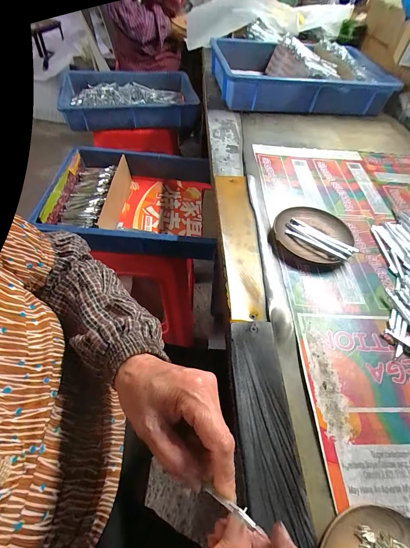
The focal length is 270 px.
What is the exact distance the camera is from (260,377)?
0.908 feet

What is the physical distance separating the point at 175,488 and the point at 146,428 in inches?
27.51

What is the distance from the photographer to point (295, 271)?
1.227 ft

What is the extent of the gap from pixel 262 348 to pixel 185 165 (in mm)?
556

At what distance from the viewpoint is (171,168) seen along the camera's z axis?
0.727 meters

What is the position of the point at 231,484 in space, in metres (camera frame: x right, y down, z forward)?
(0.018, 0.142, 0.183)

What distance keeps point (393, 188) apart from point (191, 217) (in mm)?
417

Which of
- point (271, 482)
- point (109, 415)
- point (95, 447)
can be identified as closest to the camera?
point (271, 482)

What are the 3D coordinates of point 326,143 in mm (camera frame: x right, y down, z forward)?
(261, -281, 584)

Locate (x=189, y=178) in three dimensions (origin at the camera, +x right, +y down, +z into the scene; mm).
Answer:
(-41, -256, 725)

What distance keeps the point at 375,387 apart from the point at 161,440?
233mm

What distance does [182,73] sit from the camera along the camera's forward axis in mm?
991

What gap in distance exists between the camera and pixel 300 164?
0.532 meters

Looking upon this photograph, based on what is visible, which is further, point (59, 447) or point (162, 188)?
point (162, 188)

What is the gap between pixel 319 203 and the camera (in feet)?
1.562

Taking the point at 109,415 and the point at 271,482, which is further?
the point at 109,415

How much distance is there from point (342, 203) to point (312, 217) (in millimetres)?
89

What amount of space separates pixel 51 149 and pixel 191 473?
6.567 feet

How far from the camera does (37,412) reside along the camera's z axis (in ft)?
0.740

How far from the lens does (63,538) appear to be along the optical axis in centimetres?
25.0

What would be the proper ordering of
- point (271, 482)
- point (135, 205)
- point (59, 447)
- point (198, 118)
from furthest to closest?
point (198, 118)
point (135, 205)
point (59, 447)
point (271, 482)

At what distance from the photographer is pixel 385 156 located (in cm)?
57.1

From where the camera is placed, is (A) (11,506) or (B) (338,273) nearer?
(A) (11,506)
